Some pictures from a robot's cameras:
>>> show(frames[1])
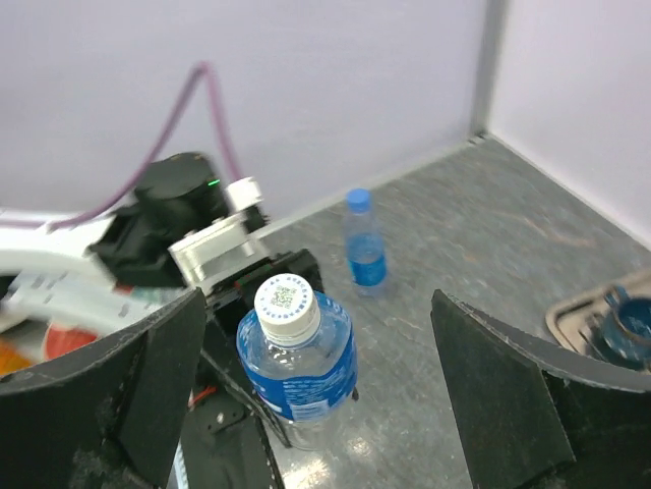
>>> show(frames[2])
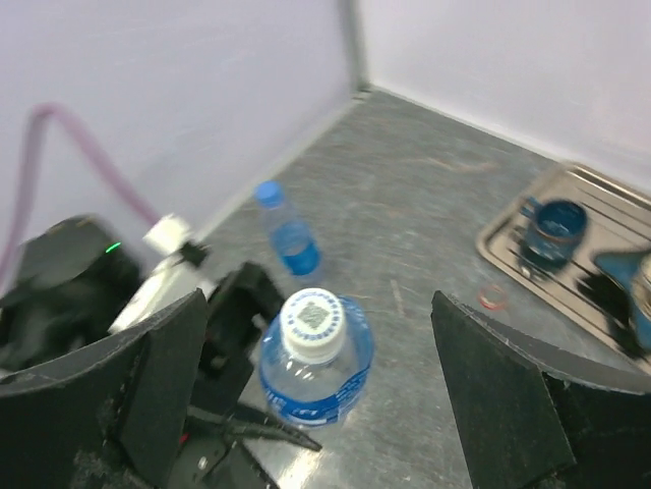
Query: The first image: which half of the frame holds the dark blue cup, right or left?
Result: right
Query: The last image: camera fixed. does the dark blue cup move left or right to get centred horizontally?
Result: left
